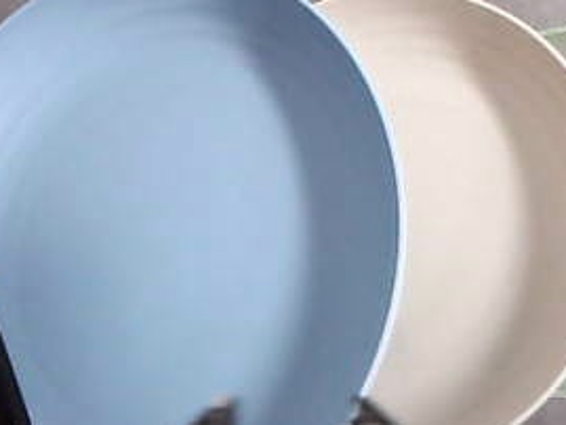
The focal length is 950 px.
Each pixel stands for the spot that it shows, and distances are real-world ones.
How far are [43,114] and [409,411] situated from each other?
0.18 m

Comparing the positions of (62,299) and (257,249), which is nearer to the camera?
(257,249)

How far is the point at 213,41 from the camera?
0.33 meters

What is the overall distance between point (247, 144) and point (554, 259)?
124 mm

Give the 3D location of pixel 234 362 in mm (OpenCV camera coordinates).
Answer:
(-15, 48, 304)

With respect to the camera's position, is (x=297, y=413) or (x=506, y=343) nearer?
(x=297, y=413)

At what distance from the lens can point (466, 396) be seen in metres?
0.36

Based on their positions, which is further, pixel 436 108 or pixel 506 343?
pixel 436 108

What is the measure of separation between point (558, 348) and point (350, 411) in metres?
0.11

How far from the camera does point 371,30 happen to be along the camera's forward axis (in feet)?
1.32

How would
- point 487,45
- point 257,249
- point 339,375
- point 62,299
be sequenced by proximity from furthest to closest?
point 487,45, point 62,299, point 257,249, point 339,375

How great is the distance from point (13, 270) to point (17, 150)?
0.146ft

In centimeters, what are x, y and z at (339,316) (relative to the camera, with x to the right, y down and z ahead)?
(1.7, 3.1, 28.3)

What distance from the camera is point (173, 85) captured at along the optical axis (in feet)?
1.10

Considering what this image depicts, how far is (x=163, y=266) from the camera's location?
0.33m

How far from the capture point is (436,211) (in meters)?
0.39

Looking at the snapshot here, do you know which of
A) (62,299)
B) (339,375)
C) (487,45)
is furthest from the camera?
(487,45)

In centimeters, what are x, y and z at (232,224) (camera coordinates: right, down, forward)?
(-1.7, 0.4, 31.7)

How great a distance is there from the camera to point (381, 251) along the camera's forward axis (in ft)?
0.90

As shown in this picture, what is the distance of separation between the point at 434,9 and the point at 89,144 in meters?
0.15

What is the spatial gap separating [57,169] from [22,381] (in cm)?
7.7

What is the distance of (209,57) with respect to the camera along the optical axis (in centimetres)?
32.9

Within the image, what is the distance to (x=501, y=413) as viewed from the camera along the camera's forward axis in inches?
13.51
